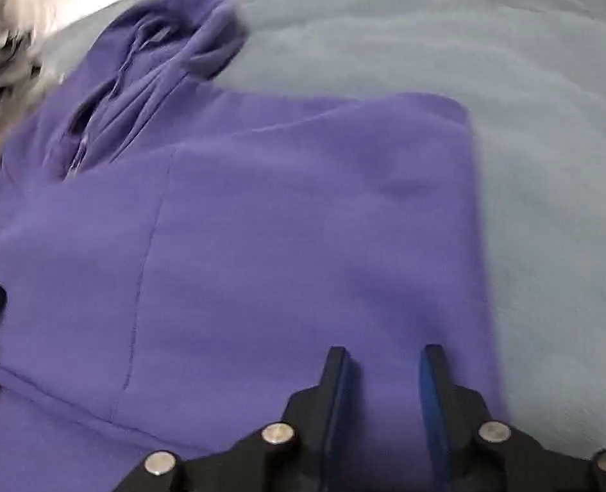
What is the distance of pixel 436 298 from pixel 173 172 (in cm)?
15.3

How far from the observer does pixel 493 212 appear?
0.153m

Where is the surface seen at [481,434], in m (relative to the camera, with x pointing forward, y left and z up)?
(0.069, -0.036, -0.040)

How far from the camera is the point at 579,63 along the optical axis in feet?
0.716

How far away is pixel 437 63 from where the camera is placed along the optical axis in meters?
0.245

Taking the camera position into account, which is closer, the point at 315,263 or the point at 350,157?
the point at 315,263

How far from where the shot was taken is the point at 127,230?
187 millimetres

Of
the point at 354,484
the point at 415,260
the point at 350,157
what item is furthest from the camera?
the point at 350,157

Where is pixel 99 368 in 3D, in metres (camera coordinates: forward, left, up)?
(0.143, 0.087, -0.048)

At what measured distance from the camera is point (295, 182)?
17.7cm

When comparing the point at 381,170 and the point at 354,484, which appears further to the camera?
the point at 381,170

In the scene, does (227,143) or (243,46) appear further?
(243,46)

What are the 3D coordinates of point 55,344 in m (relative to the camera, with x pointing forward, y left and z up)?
(0.155, 0.120, -0.044)

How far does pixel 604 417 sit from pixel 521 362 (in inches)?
1.40

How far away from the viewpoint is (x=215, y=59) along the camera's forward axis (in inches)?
11.64

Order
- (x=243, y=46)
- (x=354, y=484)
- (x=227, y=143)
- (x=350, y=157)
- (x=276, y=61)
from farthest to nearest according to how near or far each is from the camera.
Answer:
(x=243, y=46), (x=276, y=61), (x=227, y=143), (x=350, y=157), (x=354, y=484)

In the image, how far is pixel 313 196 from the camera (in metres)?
0.169

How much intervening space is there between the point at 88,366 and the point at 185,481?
100 millimetres

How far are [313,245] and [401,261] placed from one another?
36mm

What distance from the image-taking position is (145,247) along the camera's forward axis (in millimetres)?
177

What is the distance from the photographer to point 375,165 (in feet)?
0.557

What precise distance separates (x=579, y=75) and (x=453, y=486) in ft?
0.908

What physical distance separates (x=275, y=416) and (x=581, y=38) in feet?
1.204
